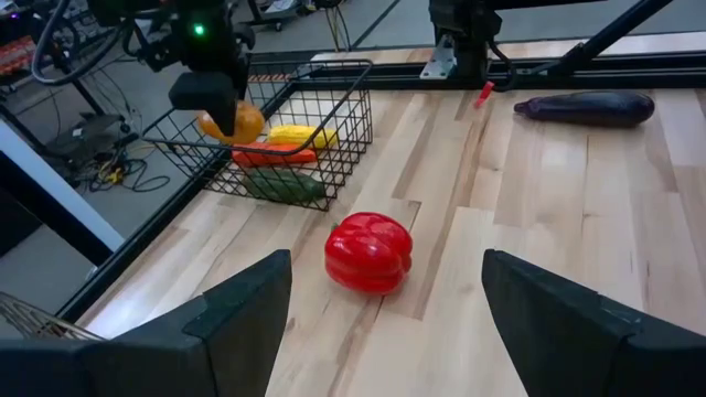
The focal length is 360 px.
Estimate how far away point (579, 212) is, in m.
0.388
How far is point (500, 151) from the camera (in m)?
0.489
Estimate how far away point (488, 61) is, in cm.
63.1
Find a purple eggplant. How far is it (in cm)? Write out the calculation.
Location: (603, 108)
Opposite edges: (584, 93), (584, 124)
Span in pixels = 124 - 93 = 31 px
True span: about 4.2 cm
Depth = focal length * true span / span in pixels = 360 * 4.2 / 31 = 48.8 cm
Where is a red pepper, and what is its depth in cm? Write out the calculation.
Location: (368, 243)
Opposite edges: (324, 250), (409, 255)
Span in pixels = sqrt((409 - 324)^2 + (255 - 250)^2) = 85 px
True span: about 8.3 cm
Depth = focal length * true span / span in pixels = 360 * 8.3 / 85 = 35.2 cm
